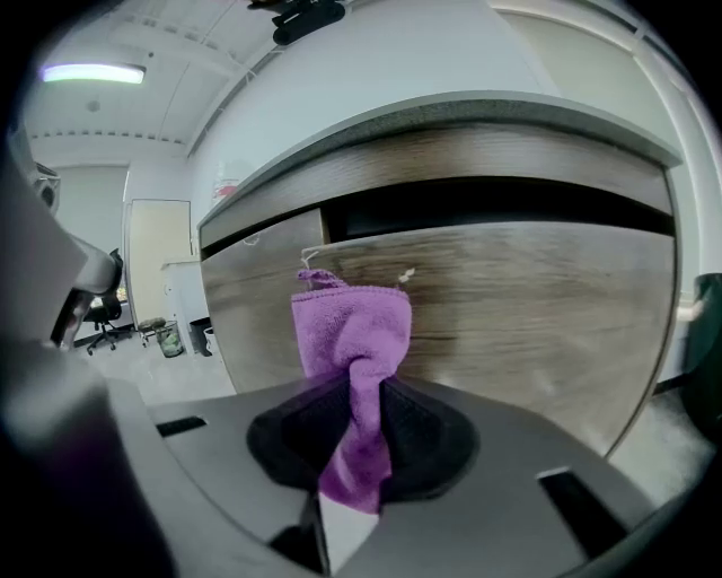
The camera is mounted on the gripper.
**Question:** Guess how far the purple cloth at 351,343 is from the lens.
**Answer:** The depth is 4.0 inches.

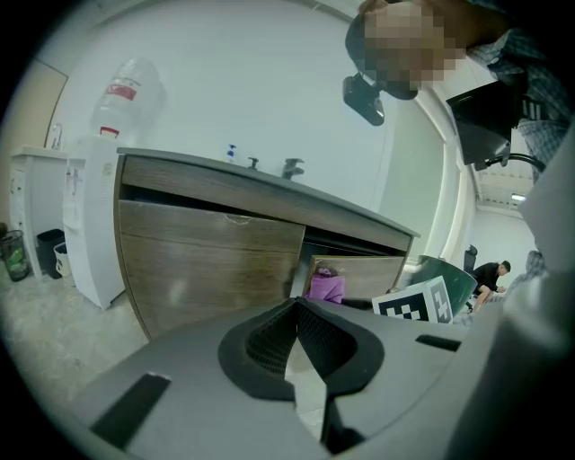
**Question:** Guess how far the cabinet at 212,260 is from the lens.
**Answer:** The depth is 8.9 inches.

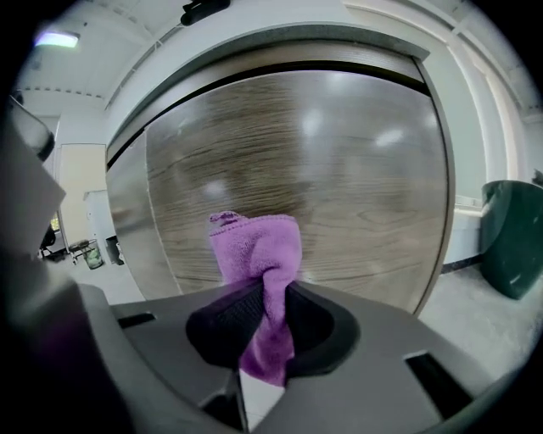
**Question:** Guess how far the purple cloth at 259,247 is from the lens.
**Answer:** The depth is 4.2 inches.

